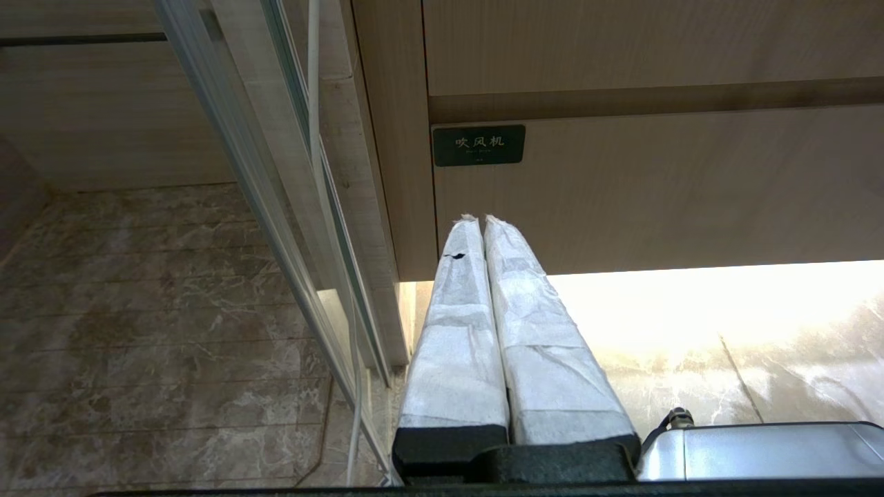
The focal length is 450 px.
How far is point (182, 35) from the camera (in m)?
0.182
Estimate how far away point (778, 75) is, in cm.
44.1
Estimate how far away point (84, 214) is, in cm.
107.4
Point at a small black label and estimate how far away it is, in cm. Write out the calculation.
Pixel: (478, 145)
Endpoints: (432, 148), (524, 143)
Apparent size = sqrt((524 - 432)**2 + (148 - 143)**2) = 92 px
Physical size ~ 10.1 cm
Depth = focal length * physical size / apparent size = 450 * 10.1 / 92 = 49.4 cm
